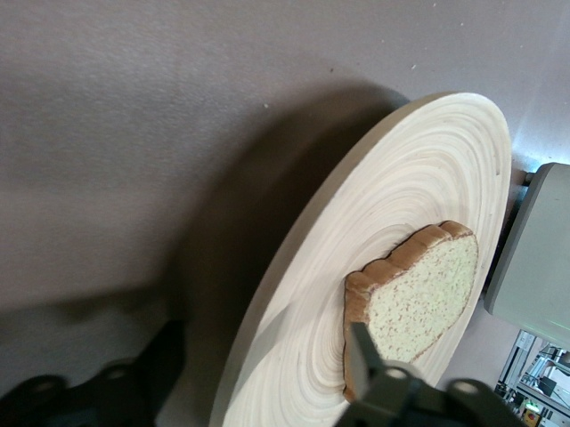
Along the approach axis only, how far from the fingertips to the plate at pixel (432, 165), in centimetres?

approximately 6.0 centimetres

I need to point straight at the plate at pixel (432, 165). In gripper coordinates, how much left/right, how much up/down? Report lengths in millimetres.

right 101 millimetres, up 90 millimetres

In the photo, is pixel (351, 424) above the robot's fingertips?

no

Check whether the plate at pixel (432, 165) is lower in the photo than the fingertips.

no

